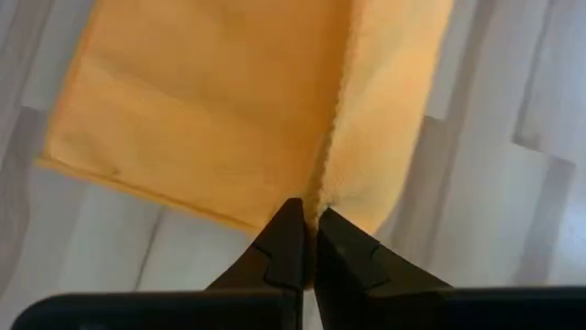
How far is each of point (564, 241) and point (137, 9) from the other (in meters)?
0.282

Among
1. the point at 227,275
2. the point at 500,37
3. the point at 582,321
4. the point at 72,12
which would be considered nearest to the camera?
the point at 582,321

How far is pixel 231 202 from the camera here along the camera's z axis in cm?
19.0

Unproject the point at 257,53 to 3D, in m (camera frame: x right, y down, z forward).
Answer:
(-0.020, -0.061, 0.191)

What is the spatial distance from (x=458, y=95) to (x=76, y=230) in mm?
224

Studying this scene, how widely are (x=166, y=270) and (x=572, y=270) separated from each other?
0.240 meters

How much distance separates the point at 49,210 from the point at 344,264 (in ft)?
0.566

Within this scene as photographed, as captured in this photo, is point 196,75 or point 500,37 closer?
point 196,75

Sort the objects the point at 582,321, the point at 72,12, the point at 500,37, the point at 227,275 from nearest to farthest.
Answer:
the point at 582,321 < the point at 227,275 < the point at 72,12 < the point at 500,37

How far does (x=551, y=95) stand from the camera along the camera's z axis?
0.217 metres

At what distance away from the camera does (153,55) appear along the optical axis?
18.3 cm

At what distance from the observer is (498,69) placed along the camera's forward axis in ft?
0.695

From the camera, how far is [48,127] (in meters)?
0.176

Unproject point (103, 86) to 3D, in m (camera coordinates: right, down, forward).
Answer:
(-0.099, -0.041, 0.179)

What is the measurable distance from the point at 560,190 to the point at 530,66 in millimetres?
77

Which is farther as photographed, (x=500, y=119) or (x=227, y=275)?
(x=500, y=119)

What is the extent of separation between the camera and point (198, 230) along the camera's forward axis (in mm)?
189

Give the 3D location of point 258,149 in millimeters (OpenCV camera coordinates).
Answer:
(-19, -8, 192)

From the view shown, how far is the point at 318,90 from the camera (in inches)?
7.73

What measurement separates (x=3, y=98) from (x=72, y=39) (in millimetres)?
46

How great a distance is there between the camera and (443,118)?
0.208 meters

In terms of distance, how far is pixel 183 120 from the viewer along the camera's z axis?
0.609 ft

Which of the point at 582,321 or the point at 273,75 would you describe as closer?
the point at 582,321
